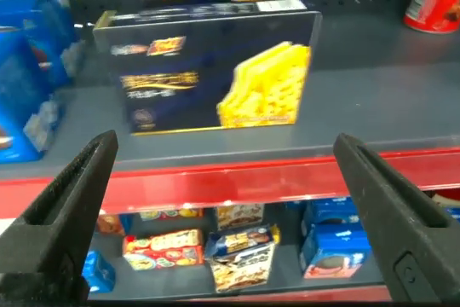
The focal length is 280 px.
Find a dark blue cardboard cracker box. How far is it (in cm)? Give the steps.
Pixel: (195, 56)
Edge pixels: (111, 74), (309, 59)
Apparent size = √((309 − 111)² + (74 − 59)²) = 199 px
Real size ≈ 16.2 cm
Distance from the camera = focal length × real size ÷ apparent size = 280 × 16.2 ÷ 199 = 22.8 cm
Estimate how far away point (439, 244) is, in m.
0.072
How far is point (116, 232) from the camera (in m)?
0.641
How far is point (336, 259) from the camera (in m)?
0.498
